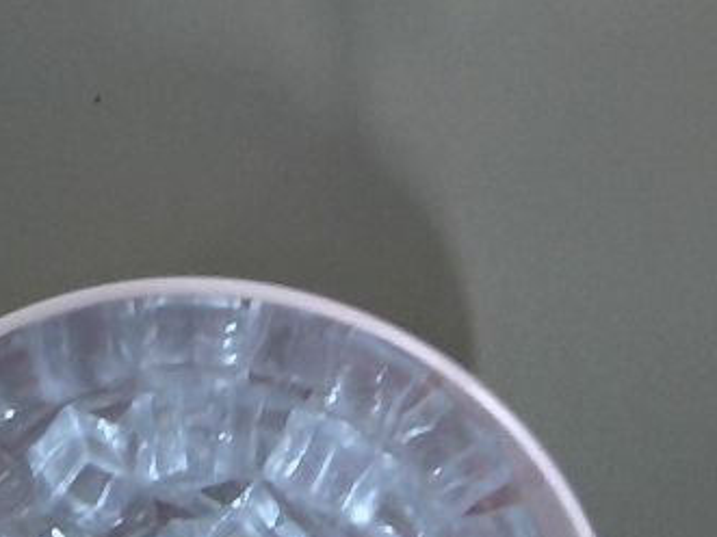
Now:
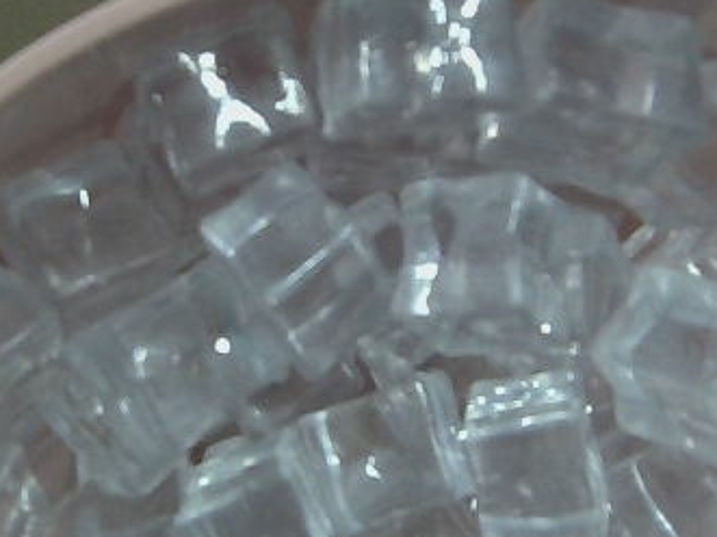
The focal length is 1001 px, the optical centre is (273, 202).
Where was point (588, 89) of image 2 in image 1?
[201, 342]
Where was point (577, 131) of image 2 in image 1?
[207, 362]
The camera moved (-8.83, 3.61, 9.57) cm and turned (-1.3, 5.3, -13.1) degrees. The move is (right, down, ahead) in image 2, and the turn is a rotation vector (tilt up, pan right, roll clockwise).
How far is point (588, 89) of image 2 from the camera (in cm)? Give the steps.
Same point in image 1: (201, 342)
Lens distortion: small
Corrected for the turn = (201, 342) rotated by (1.3, -5.3, 13.1) degrees = (80, 290)
Shift in x = 80 − 588 = -508 px
Pixels from centre = 80 − 273 = -193 px
Depth = (focal length × move right − pixels from centre × move ahead) / shift = (1001 × (-8.83) − (-193) × 9.57) / (-508) = (-8838.83 − (-1847.01)) / (-508) = -6991.82 / (-508) = 13.8 cm
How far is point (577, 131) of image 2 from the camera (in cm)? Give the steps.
Same point in image 1: (207, 362)
Lens distortion: small
Corrected for the turn = (207, 362) rotated by (1.3, -5.3, 13.1) degrees = (82, 311)
Shift in x = 82 − 577 = -495 px
Pixels from centre = 82 − 273 = -191 px
Depth = (focal length × move right − pixels from centre × move ahead) / shift = (1001 × (-8.83) − (-191) × 9.57) / (-495) = (-8838.83 − (-1827.87)) / (-495) = -7010.96 / (-495) = 14.2 cm
